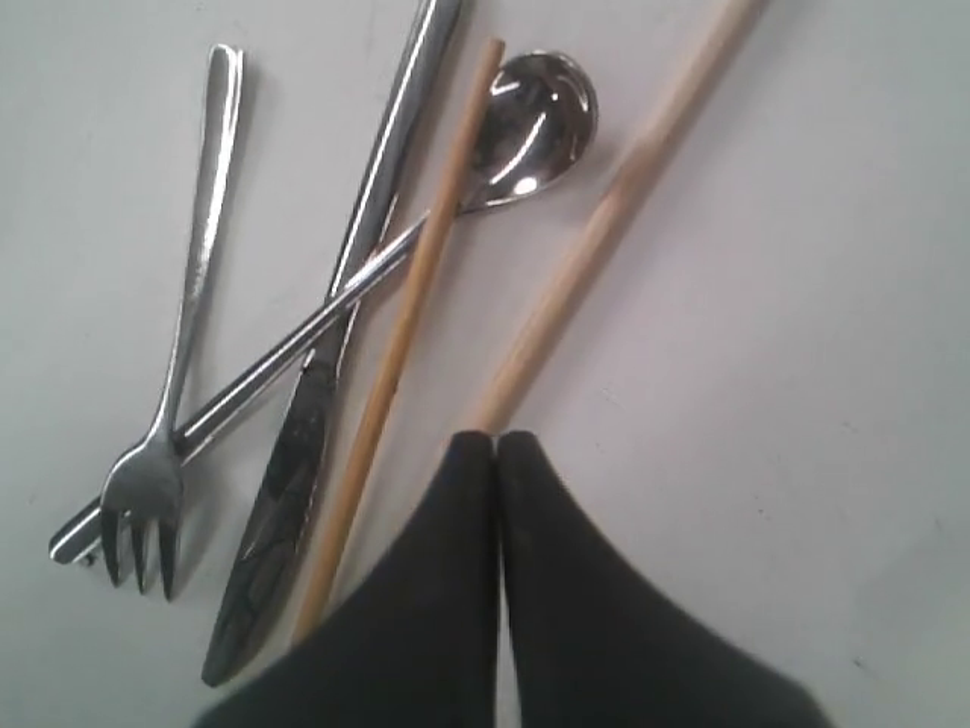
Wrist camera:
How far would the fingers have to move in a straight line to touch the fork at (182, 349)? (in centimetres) The gap between the jaw tips and the fork at (182, 349) is about 13.1cm.
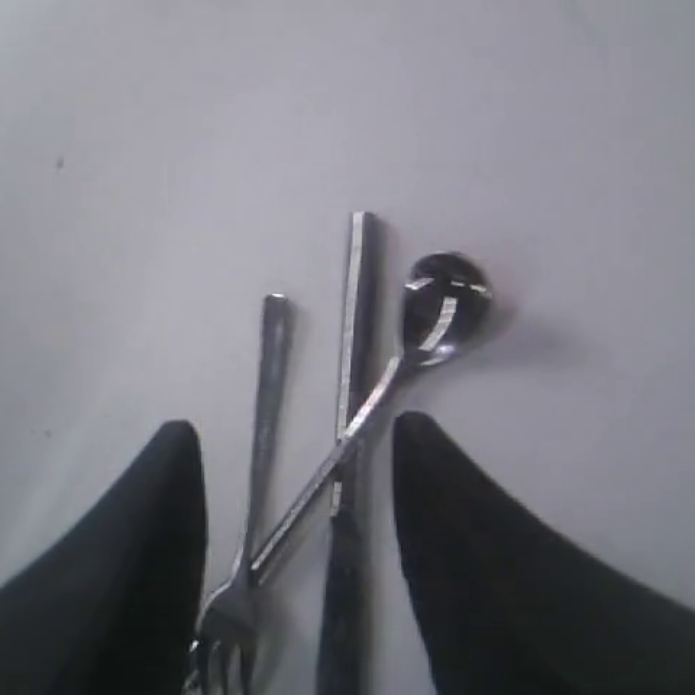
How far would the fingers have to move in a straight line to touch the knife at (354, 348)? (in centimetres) The gap between the jaw tips and the knife at (354, 348) is about 16.2cm.
